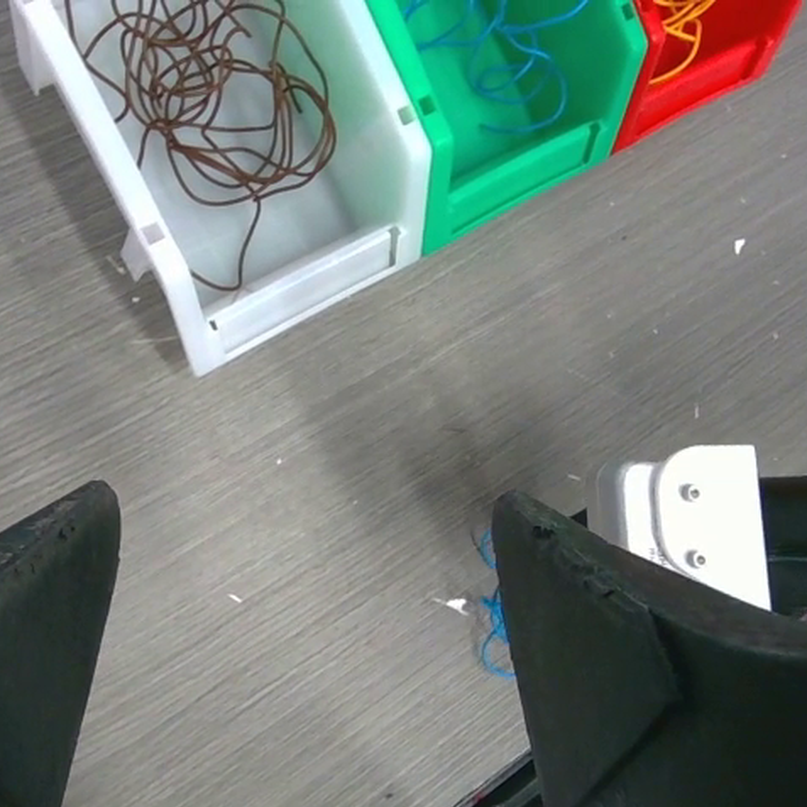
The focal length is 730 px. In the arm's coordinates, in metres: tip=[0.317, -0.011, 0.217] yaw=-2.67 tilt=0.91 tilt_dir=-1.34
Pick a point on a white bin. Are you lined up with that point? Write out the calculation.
White bin: pixel (300, 295)
Going straight down, the gripper lands at: (181, 449)
Error right in the picture ≈ 0.047 m
Error up in the picture ≈ 0.068 m
Picture right, in the arm's axes = (cos(yaw), sin(yaw)) = (cos(-2.67), sin(-2.67)) = (-0.891, -0.454)
Picture up, in the arm's axes = (-sin(yaw), cos(yaw)) = (0.454, -0.891)
Move = error right × picture right + error up × picture up = 0.047 × (-0.891, -0.454) + 0.068 × (0.454, -0.891) = (-0.011, -0.082) m
New position = tip + move = (0.317, -0.011) + (-0.011, -0.082) = (0.306, -0.093) m
Distance to move = √((-0.011)² + (-0.082)²) = 0.083 m
Lined up (within 0.02 m)? 0.083 ≥ 0.02, so no
